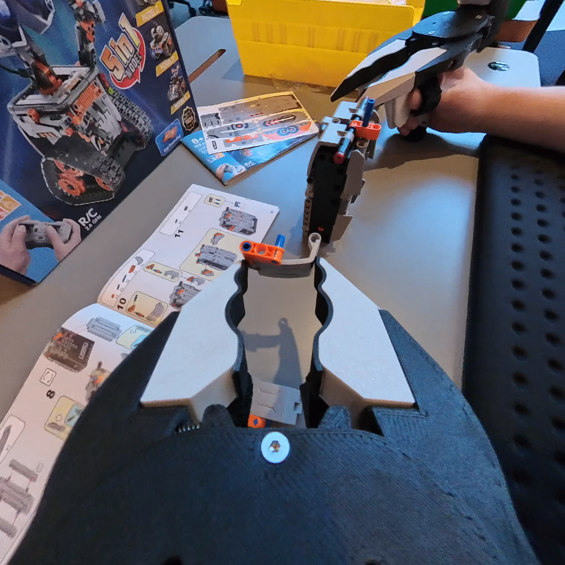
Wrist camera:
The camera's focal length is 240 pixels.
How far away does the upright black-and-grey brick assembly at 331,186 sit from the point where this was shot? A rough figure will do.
About 8 inches
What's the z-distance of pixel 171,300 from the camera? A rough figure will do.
About 9 inches
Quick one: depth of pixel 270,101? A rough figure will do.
About 16 inches
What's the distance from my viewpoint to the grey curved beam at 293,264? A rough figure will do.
About 5 inches
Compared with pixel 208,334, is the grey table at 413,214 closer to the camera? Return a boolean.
False
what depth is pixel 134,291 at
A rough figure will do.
About 9 inches
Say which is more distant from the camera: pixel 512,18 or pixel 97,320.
Pixel 512,18
